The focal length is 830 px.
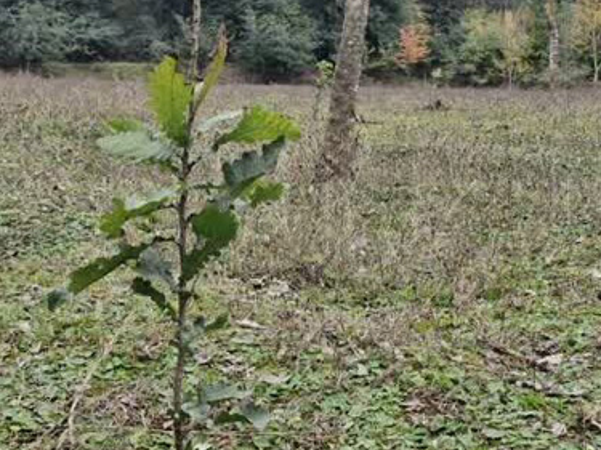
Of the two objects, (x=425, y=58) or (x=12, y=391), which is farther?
(x=425, y=58)

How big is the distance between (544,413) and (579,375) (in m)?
0.56

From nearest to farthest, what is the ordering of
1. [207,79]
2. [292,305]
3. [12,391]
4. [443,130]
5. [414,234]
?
[207,79]
[12,391]
[292,305]
[414,234]
[443,130]

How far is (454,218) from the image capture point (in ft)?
24.8

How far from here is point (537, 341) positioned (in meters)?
4.78

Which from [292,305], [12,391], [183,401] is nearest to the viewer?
[183,401]

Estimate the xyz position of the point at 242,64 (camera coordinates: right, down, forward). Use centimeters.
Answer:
(-220, -624, 3259)

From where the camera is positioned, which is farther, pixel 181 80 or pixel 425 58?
pixel 425 58

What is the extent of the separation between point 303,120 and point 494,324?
31.1 ft

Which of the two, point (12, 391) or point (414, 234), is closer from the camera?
point (12, 391)

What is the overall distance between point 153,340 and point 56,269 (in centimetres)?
175

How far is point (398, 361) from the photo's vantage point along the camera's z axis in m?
4.42

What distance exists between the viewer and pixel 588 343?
4.73 meters

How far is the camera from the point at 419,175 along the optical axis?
9442 millimetres

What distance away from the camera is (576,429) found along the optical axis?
12.2 feet

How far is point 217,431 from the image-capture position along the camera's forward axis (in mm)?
3777

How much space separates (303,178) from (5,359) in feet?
15.4

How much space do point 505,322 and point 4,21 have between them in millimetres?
30668

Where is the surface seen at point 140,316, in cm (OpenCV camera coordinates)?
(-96, 55, 508)

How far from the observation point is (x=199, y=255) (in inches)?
67.1

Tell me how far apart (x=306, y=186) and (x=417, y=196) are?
3.77 feet

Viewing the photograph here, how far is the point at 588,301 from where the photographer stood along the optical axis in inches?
218

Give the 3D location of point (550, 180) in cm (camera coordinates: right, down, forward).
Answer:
(279, -50, 915)
